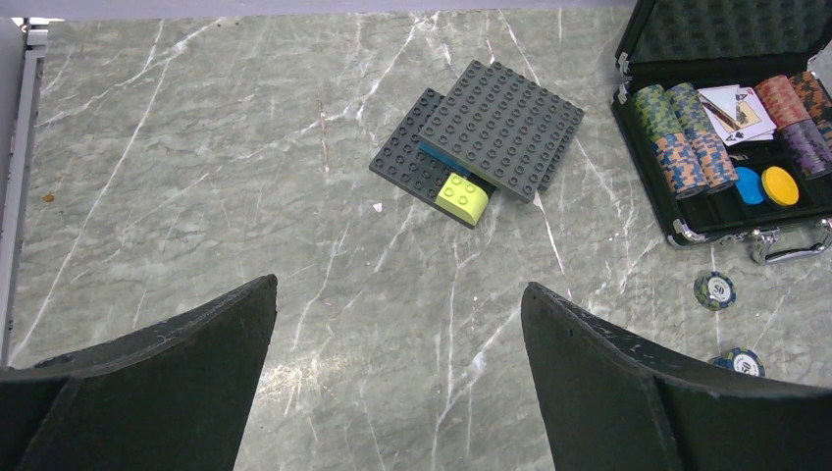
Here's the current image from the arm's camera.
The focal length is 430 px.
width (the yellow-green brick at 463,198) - 1.9 in.
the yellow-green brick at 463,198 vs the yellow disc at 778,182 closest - The yellow-green brick.
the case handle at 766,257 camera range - 18.9 in.
